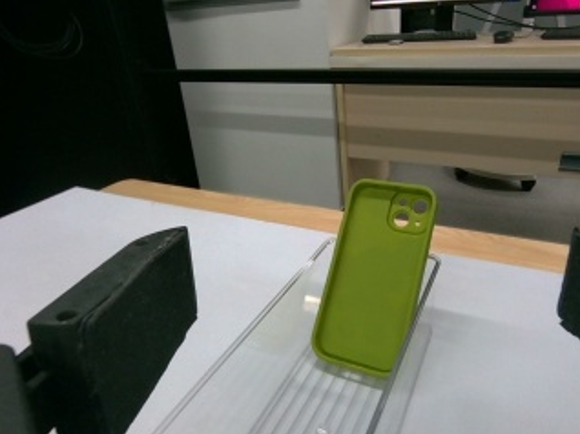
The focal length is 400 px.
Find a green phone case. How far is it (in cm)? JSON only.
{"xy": [365, 312], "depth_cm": 31.3}
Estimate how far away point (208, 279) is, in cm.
42.6
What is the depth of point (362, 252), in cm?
32.9
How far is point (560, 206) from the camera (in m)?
1.80
